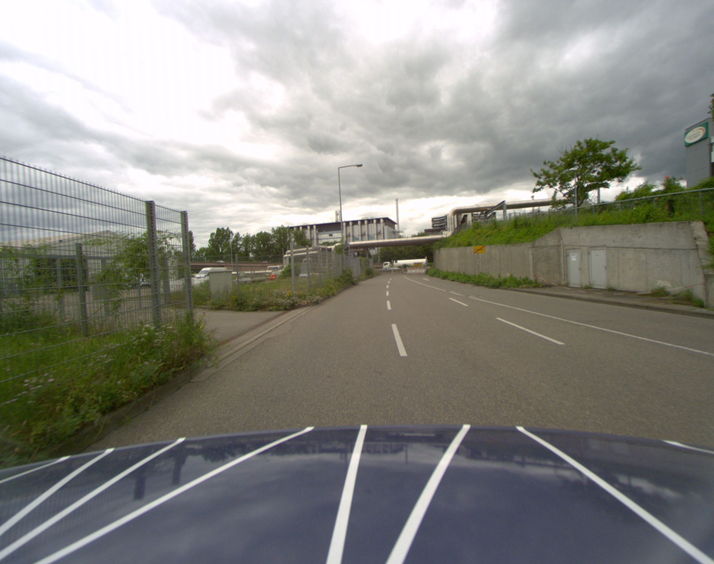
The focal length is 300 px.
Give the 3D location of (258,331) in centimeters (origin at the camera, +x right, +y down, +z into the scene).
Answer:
(-274, 136, 857)

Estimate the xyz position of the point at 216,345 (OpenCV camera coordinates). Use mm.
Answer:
(-3187, 1431, 7022)

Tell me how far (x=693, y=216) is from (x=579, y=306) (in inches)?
208

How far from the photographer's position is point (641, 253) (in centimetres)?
1186

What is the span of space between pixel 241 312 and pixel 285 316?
1.87 meters

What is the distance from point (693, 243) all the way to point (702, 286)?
2.05m

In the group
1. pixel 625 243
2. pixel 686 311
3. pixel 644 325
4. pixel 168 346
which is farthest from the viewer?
pixel 625 243

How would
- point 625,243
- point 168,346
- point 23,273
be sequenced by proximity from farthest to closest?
point 625,243 → point 23,273 → point 168,346

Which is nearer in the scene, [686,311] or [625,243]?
[686,311]

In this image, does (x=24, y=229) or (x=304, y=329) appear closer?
(x=24, y=229)

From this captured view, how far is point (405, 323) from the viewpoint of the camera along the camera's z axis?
8.44 meters

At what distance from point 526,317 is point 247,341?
7616 millimetres

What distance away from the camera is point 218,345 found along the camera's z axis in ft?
23.3

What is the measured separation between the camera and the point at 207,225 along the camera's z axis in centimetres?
640

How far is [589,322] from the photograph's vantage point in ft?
25.8

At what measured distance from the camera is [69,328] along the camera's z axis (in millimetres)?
6483

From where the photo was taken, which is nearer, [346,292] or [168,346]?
[168,346]

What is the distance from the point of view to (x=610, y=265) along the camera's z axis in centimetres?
1338

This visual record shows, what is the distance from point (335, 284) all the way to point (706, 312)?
16776mm

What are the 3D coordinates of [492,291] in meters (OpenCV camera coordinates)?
(7.65, 0.51, 16.90)

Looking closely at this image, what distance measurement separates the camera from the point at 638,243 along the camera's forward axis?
1197cm

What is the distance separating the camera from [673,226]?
1055 cm

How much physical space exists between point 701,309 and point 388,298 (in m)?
10.5
